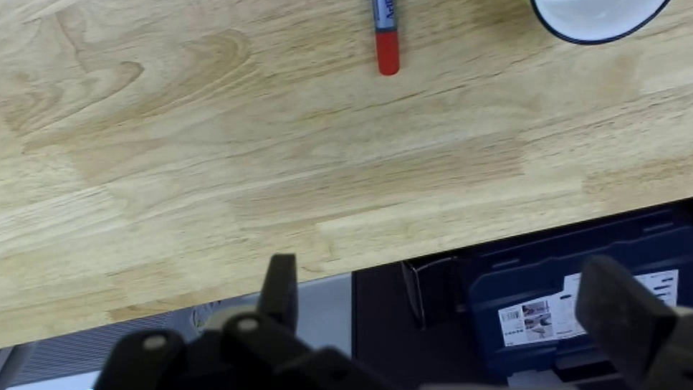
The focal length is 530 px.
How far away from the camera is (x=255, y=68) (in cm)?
45.0

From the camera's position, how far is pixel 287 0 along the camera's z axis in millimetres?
421

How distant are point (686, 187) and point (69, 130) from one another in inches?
23.14

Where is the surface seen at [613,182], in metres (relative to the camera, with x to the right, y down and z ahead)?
(0.258, -0.012, 0.511)

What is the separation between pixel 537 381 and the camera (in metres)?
0.99

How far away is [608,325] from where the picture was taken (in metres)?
0.14

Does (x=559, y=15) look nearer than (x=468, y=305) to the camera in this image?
Yes

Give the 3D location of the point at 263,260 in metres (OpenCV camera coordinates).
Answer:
(-0.090, 0.071, 0.564)

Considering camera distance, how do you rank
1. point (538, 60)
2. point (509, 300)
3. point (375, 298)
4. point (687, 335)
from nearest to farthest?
point (687, 335) → point (538, 60) → point (509, 300) → point (375, 298)

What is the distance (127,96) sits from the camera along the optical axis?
18.30 inches

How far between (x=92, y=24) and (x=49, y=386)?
32.76 inches

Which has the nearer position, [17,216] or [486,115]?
[486,115]

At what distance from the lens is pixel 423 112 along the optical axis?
47.2 cm

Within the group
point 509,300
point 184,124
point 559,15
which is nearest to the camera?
point 559,15

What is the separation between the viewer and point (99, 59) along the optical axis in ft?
1.47

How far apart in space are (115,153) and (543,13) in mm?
385

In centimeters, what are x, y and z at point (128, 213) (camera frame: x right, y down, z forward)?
(-22.1, 1.9, 53.2)

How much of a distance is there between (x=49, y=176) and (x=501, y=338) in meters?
0.76

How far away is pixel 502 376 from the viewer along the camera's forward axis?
99.5 cm

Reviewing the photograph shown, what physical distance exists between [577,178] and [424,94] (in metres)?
0.18

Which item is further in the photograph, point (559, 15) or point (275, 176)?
point (275, 176)

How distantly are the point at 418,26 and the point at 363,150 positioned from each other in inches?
4.77

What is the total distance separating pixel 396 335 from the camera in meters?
1.14
